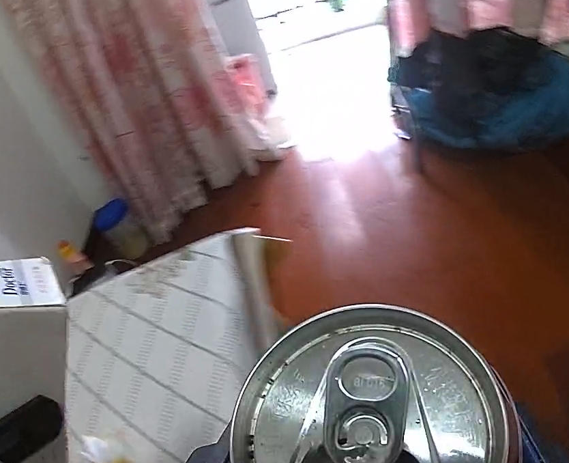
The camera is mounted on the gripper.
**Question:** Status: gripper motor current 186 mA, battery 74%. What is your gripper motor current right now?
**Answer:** My gripper motor current is 186 mA.

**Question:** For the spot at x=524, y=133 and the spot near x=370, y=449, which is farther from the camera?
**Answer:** The spot at x=524, y=133.

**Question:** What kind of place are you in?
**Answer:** An indoor room with a reddish-brown floor

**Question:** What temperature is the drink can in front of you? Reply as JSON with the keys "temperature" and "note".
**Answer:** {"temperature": null, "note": "I can't tell the can's temperature from a photo."}

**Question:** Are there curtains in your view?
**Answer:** Yes, there are curtains hanging in the background.

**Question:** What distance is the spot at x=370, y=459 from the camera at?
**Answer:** About 2.7 in.

